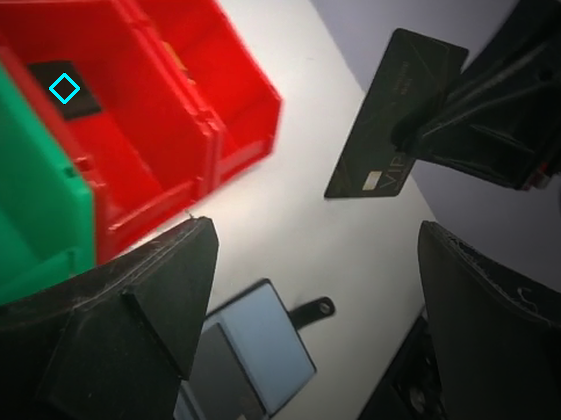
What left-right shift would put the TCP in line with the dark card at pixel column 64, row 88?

Left by 8.3 inches.

